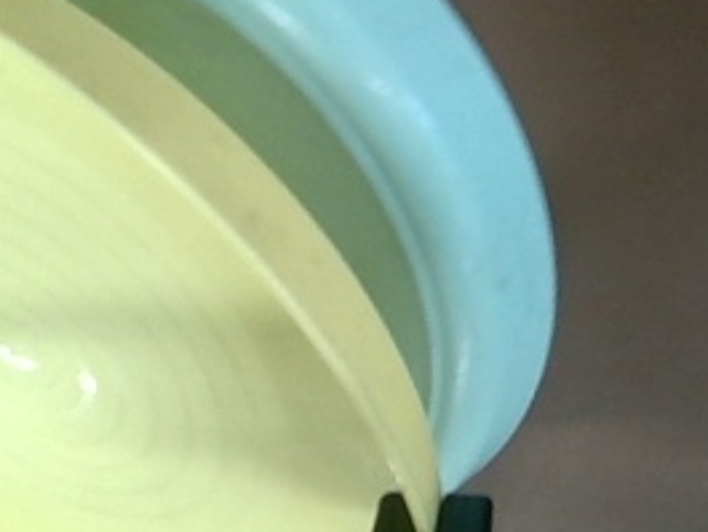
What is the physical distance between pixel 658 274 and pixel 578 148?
0.03 meters

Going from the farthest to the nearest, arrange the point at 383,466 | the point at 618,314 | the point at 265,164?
the point at 618,314 > the point at 383,466 > the point at 265,164

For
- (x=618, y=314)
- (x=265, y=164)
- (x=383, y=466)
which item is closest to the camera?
(x=265, y=164)

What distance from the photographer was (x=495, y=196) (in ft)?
0.54

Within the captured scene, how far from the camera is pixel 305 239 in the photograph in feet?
0.43

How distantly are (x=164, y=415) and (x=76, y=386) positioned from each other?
17 mm

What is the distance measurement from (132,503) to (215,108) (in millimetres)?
90

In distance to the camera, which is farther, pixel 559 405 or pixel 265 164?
pixel 559 405

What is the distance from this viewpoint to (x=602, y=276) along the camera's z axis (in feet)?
0.60

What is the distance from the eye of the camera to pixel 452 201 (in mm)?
157

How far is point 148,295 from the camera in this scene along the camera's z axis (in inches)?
6.52

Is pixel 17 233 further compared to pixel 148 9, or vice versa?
pixel 17 233

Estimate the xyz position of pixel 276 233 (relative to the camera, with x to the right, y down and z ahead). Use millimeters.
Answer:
(-9, -4, 128)

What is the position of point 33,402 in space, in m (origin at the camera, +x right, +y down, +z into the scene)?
(-0.056, 0.024, 0.195)

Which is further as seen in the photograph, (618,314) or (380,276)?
(618,314)

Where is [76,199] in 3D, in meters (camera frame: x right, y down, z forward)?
(-0.040, -0.010, 0.158)

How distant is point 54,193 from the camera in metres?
0.16

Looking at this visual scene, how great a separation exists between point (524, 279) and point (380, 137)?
42mm

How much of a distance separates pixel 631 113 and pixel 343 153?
0.05 meters

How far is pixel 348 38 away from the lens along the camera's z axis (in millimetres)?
144

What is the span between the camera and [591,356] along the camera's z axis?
7.68 inches

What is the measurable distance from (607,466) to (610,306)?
42 mm

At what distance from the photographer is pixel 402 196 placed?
0.492 feet
